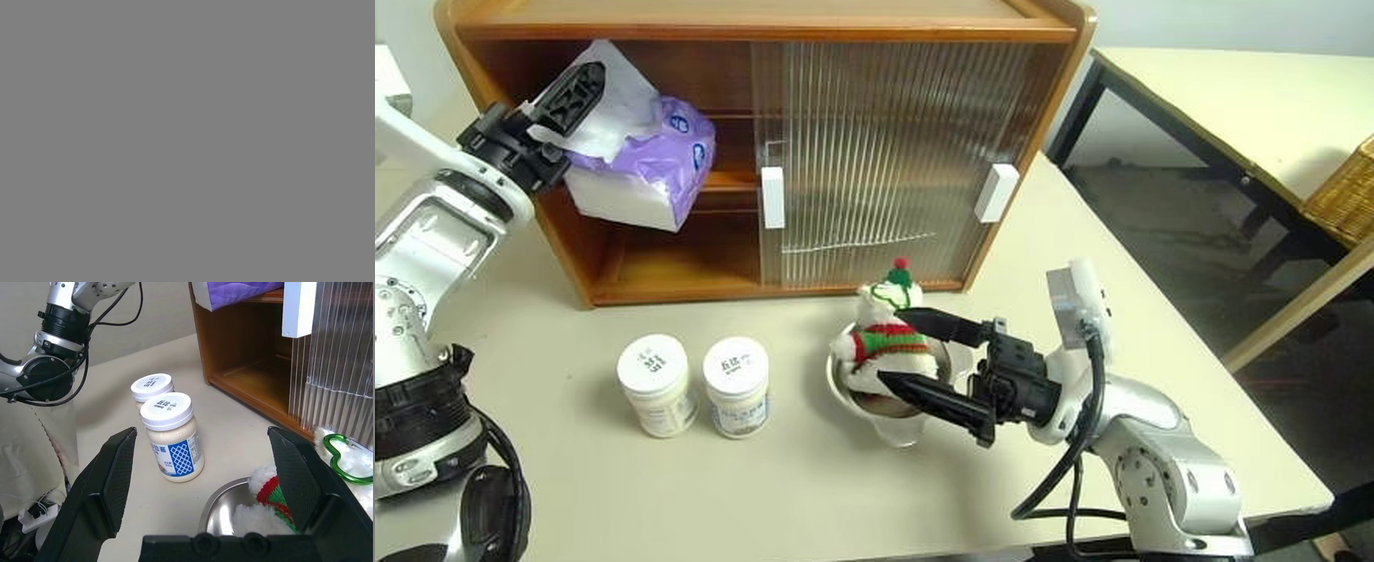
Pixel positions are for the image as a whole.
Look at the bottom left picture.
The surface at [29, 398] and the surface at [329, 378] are 39.0 centimeters apart.
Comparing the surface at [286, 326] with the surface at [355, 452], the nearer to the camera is the surface at [355, 452].
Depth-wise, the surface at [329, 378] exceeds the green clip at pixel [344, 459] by 8.4 centimeters.
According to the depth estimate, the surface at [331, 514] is 6.8 centimeters from the camera.
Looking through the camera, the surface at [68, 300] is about 31.8 centimeters away.
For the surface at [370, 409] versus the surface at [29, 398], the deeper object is the surface at [29, 398].
